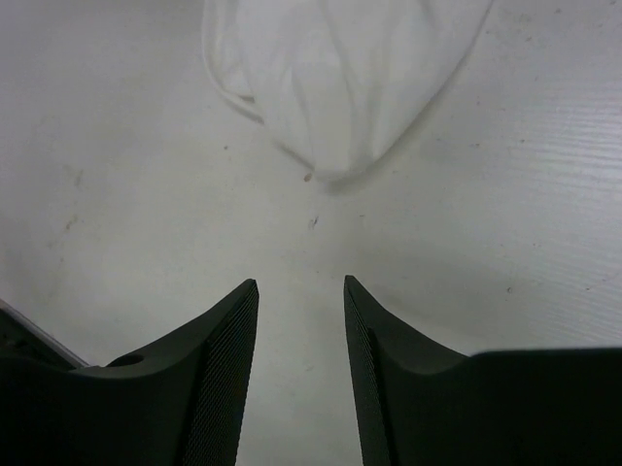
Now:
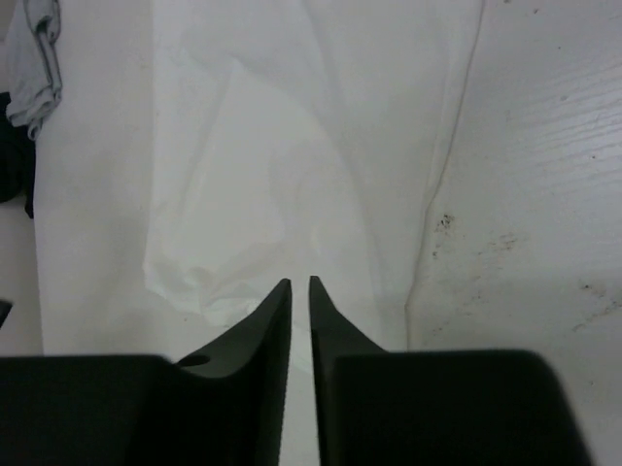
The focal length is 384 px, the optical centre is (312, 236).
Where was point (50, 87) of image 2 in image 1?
out of view
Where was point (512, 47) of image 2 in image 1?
out of view
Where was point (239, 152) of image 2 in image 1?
out of view
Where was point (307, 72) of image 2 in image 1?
out of view
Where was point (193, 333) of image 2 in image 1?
[237, 171]
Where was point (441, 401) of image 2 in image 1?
on the gripper
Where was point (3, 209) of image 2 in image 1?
out of view
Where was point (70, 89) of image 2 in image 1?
out of view
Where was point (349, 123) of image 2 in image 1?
out of view
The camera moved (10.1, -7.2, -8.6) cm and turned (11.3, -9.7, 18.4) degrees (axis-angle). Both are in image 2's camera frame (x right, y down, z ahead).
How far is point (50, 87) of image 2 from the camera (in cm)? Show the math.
Same point in image 1: out of view, so can't triangulate
Depth by eye ≈ 55.3 cm
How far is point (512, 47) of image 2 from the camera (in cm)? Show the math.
Same point in image 1: out of view, so can't triangulate
Depth by eye ≈ 17.7 cm
